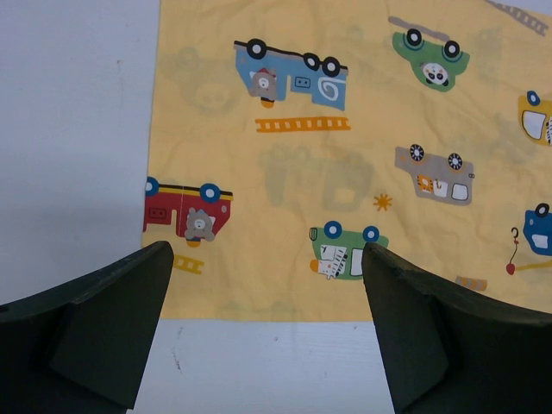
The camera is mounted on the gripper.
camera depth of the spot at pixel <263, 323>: 13 in.
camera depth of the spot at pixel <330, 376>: 14 in.
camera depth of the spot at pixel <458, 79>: 14 in.
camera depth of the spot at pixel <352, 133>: 13 in.
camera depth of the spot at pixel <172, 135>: 12 in.
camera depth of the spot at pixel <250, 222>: 13 in.
